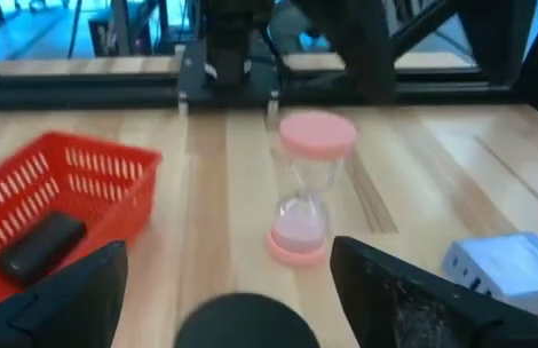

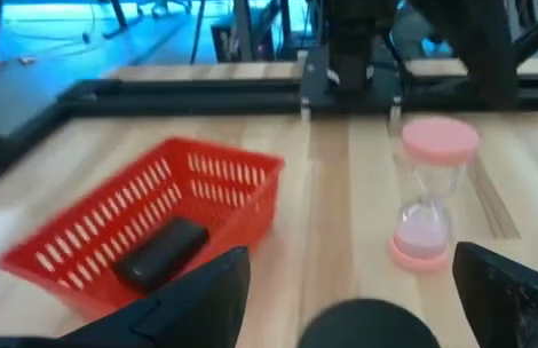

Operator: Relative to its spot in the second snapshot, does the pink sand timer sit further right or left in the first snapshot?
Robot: Left.
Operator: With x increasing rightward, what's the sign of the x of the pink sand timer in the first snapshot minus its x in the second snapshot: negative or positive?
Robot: Negative.
